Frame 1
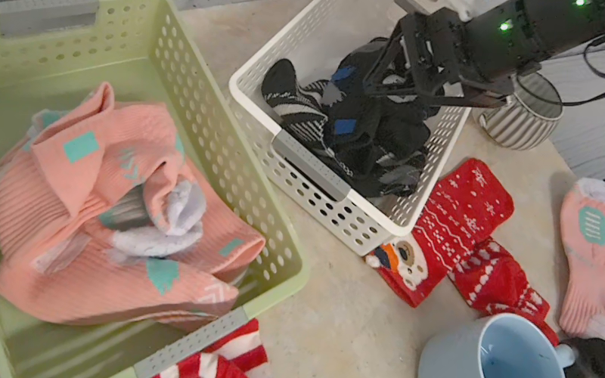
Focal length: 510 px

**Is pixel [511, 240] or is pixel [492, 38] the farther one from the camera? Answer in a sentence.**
In terms of distance to the camera, between pixel [511, 240] and pixel [492, 38] the larger belongs to pixel [511, 240].

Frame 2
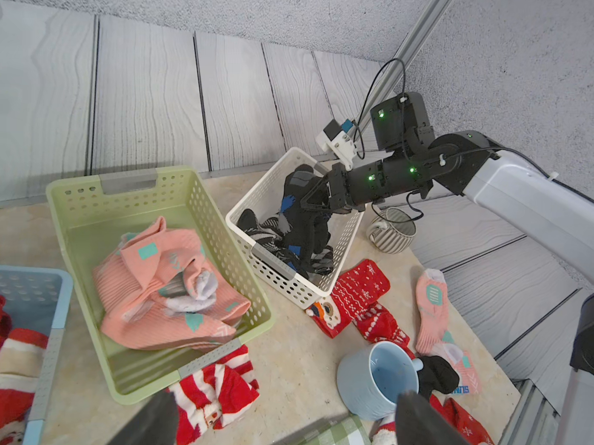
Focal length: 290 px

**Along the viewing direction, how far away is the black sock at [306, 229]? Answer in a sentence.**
From where the picture was taken, the black sock at [306, 229] is about 50 cm away.

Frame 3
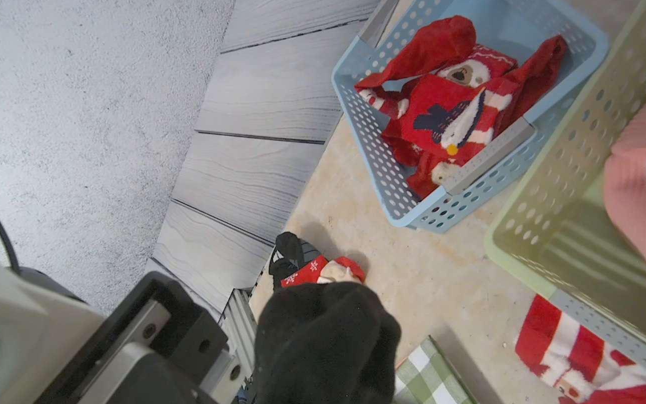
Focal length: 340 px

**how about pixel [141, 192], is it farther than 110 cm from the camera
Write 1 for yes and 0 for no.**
0

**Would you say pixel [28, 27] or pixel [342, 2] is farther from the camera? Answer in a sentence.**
Of pixel [28, 27] and pixel [342, 2], the one farther from the camera is pixel [342, 2].

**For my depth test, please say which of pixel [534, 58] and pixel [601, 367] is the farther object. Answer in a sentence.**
Depth comparison of pixel [534, 58] and pixel [601, 367]: the farther is pixel [534, 58].

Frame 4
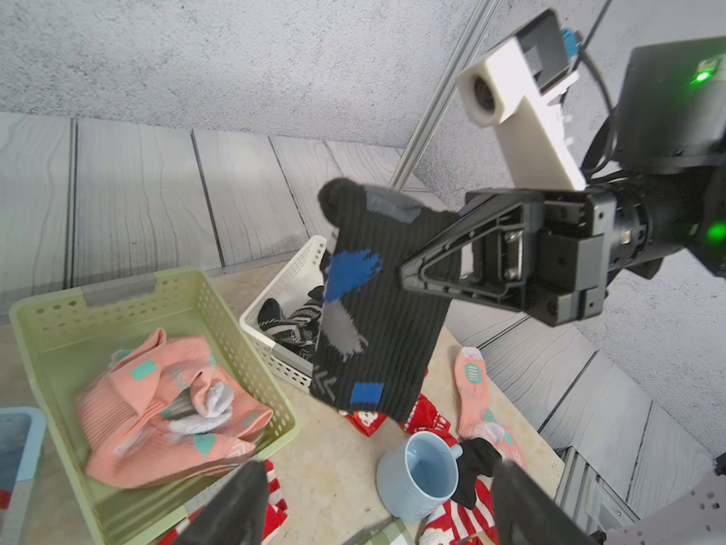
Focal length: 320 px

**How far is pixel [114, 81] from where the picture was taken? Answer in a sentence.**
The z-distance from the camera to pixel [114, 81] is 38 cm.

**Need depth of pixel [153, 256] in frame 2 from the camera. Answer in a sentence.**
The range from the camera to pixel [153, 256] in frame 2 is 35 cm.

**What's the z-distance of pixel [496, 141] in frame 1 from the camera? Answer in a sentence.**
The estimated depth of pixel [496, 141] in frame 1 from the camera is 67 cm.

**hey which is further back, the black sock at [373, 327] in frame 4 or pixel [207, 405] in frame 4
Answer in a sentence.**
Measured from the camera, the farther of the black sock at [373, 327] in frame 4 and pixel [207, 405] in frame 4 is pixel [207, 405] in frame 4.

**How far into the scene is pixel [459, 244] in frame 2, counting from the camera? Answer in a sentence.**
The depth of pixel [459, 244] in frame 2 is 74 cm.

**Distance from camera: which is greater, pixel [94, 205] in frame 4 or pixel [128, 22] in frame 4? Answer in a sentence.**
When pixel [94, 205] in frame 4 and pixel [128, 22] in frame 4 are compared by camera distance, the farther is pixel [94, 205] in frame 4.

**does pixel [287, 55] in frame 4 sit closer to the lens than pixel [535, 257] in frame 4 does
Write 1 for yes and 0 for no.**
0

